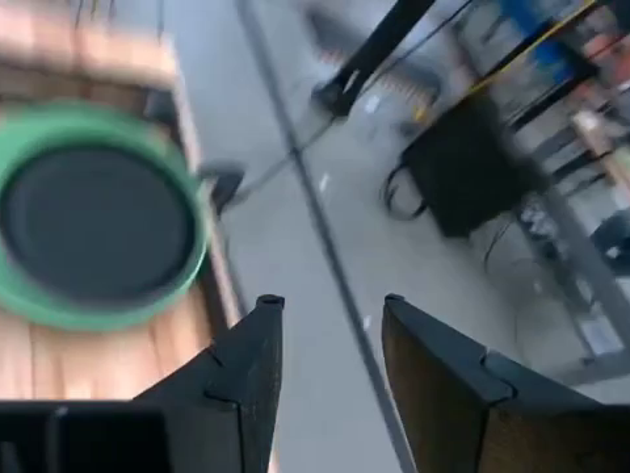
How far back from the lens is pixel (352, 400)?
Answer:
1658 mm
Checking: how far is pixel (551, 61) from my camera right now?
Answer:
2549 mm
hey which is further back, pixel (50, 355) or pixel (421, 447)
Answer:
pixel (50, 355)
Is the camera more than 400 mm away from pixel (28, 59)? (yes/no)
Answer:
yes
